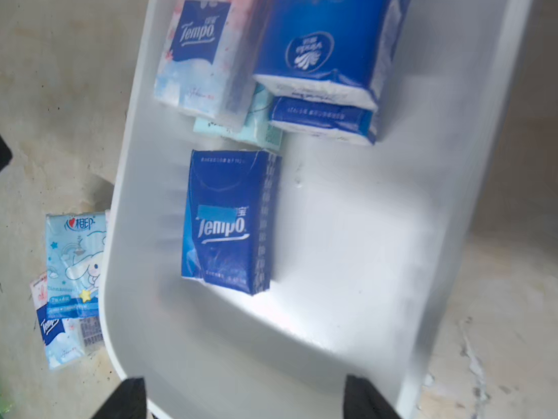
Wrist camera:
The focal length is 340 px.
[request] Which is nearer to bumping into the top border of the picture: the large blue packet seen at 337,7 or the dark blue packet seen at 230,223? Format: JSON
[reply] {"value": "the large blue packet"}
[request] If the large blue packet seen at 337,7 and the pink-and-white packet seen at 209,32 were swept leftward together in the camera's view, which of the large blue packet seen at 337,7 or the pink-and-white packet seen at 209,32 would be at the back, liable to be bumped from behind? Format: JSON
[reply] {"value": "the large blue packet"}
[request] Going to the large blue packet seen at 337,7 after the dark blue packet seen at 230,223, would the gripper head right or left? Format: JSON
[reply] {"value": "right"}
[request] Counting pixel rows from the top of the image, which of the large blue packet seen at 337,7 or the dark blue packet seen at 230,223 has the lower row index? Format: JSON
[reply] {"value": "the large blue packet"}
